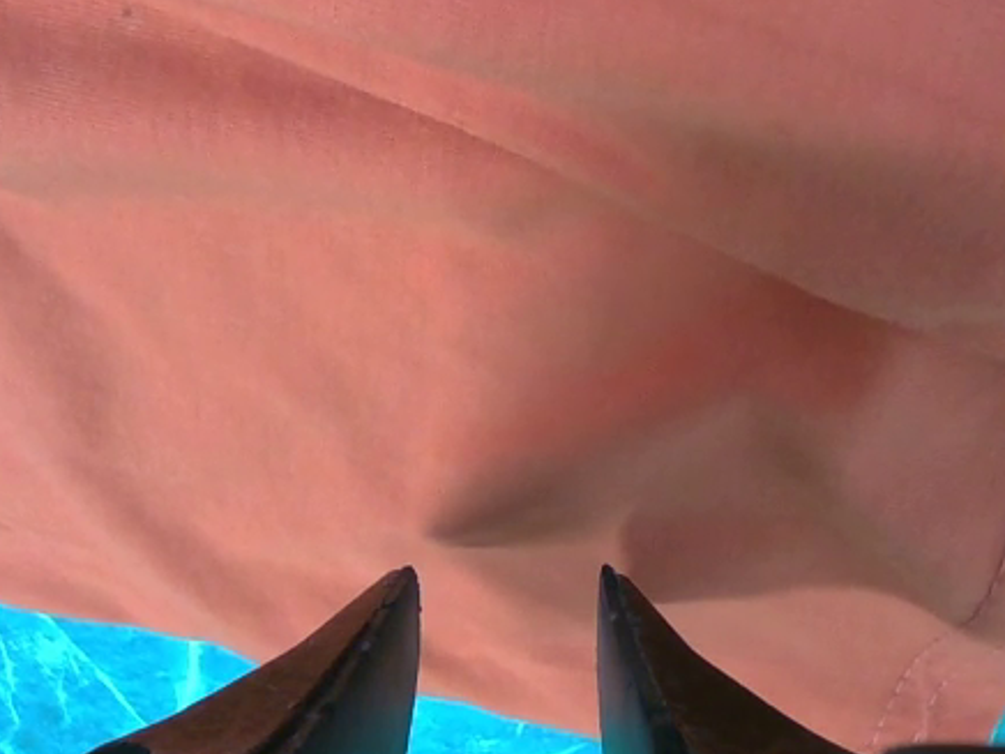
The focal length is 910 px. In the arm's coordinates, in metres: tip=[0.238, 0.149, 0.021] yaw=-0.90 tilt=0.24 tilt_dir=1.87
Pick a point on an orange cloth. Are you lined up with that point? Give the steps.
Orange cloth: at (798, 277)
Spot straight below the gripper: (518, 549)
Error right in the picture ≈ 0.036 m
Error up in the picture ≈ 0.057 m
Picture right, in the arm's axes = (cos(yaw), sin(yaw)) = (cos(-0.90), sin(-0.90)) = (0.622, -0.783)
Picture up, in the arm's axes = (-sin(yaw), cos(yaw)) = (0.783, 0.622)
Move = error right × picture right + error up × picture up = 0.036 × (0.622, -0.783) + 0.057 × (0.783, 0.622) = (0.067, 0.007) m
Goal = tip + move = (0.238, 0.149) + (0.067, 0.007) = (0.305, 0.156) m
Distance to move = √(0.067² + 0.007²) = 0.067 m
Lined up (within 0.02 m)? 0.067 ≥ 0.02, so no
